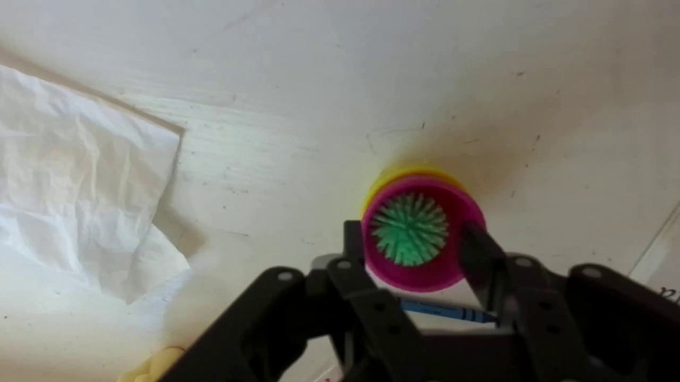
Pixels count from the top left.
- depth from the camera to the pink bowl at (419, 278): 19.9 cm
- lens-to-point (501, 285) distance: 12.3 cm
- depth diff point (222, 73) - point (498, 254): 7.4 cm
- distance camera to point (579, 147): 22.0 cm
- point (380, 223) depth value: 19.7 cm
